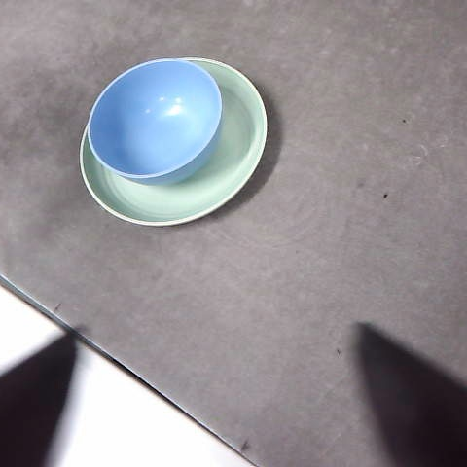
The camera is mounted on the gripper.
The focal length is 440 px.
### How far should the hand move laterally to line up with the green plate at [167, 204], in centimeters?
About 5.1 cm left.

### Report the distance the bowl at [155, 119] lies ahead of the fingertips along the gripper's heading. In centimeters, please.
38.0 cm.

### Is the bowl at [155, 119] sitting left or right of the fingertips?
Left!

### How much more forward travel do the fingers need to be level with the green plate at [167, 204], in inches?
I'd say 12.5 in.

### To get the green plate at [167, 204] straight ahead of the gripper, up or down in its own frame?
The gripper should go down.

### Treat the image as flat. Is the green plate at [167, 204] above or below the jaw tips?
The green plate at [167, 204] appears above the jaw tips in the image.

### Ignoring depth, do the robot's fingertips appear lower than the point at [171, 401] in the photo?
No.

